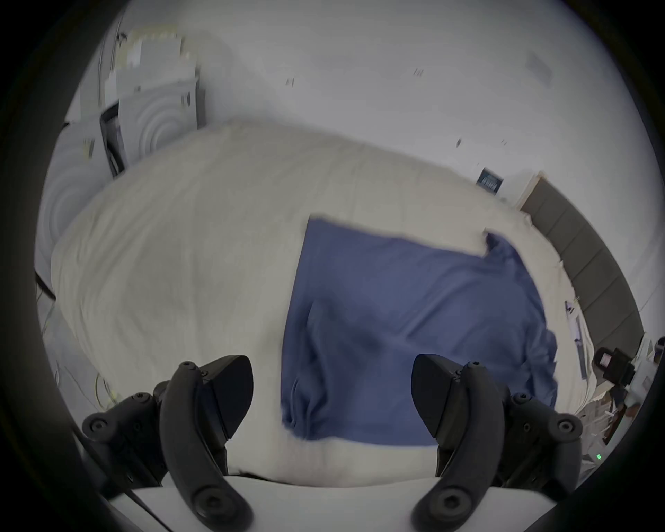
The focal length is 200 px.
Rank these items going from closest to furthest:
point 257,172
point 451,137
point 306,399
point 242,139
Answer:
1. point 306,399
2. point 257,172
3. point 242,139
4. point 451,137

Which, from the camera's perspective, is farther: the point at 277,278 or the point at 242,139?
the point at 242,139

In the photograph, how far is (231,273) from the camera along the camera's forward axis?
0.263m

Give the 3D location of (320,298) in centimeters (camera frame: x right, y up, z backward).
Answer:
(-1.7, -4.4, -26.5)

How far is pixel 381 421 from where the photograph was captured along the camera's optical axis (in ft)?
0.580

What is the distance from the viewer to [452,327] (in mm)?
271

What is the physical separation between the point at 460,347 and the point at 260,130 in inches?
41.76

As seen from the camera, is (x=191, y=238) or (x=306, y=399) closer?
(x=306, y=399)

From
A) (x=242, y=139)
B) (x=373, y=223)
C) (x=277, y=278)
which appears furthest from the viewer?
(x=242, y=139)

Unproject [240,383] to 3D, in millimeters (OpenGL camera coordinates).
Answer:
(-46, -58, -80)

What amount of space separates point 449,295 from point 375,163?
541 mm

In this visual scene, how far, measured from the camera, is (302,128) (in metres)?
0.852

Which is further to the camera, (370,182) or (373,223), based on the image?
(370,182)

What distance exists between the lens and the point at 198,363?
0.179m

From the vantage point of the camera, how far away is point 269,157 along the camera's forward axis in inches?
20.39

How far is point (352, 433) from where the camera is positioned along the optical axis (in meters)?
0.165

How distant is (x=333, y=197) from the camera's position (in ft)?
1.373

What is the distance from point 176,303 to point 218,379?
229mm

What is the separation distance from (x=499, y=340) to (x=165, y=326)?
0.550m

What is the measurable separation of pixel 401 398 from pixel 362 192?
43.5cm

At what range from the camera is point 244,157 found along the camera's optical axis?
503 mm

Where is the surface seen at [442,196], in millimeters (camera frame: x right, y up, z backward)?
(370, 237, -573)

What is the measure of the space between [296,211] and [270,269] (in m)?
0.146
